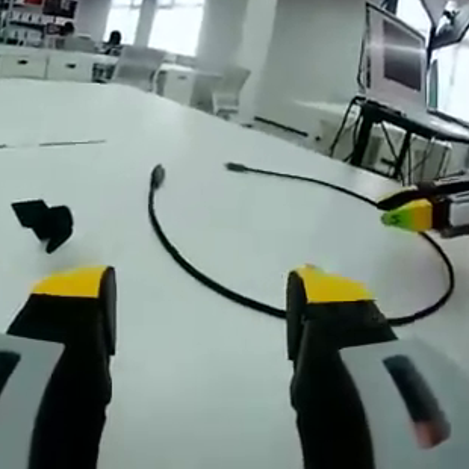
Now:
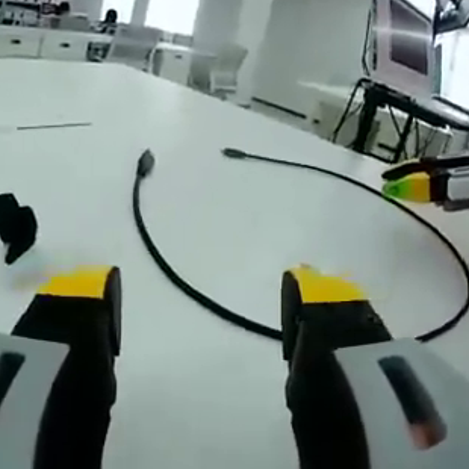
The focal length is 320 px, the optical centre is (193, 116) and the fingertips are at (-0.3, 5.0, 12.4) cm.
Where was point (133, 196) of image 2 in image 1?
[149, 204]
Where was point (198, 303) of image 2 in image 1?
[221, 295]
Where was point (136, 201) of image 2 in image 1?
[152, 209]
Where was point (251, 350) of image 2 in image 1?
[258, 349]
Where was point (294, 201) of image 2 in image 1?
[295, 211]
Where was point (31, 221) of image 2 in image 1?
[65, 220]
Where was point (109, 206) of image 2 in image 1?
[128, 211]
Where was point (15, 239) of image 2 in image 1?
[52, 235]
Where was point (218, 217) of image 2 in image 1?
[226, 222]
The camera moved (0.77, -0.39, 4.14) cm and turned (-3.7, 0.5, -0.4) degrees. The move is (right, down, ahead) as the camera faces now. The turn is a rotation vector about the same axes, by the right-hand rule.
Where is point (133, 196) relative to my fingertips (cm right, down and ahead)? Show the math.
In image 1: (149, 204)
Lens distortion: too large to triangulate
Depth by eye ≈ 28.8 cm
Right of the camera ≈ -5.6 cm
Down from the camera ≈ 7.4 cm
From the fingertips = (right, down, depth) - fingertips = (-5.6, 7.4, 28.8) - (-0.3, 5.0, 12.4) = (-5.3, 2.4, 16.4) cm
Between the fingers? no
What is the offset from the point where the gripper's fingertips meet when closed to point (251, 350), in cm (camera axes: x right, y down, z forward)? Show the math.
In image 1: (258, 349)
Lens distortion: too large to triangulate
Depth by eye ≈ 14.6 cm
Right of the camera ≈ 3.4 cm
Down from the camera ≈ 13.5 cm
From the fingertips = (right, down, depth) - fingertips = (3.4, 13.5, 14.6) - (-0.3, 5.0, 12.4) = (3.7, 8.5, 2.2) cm
Between the fingers? no
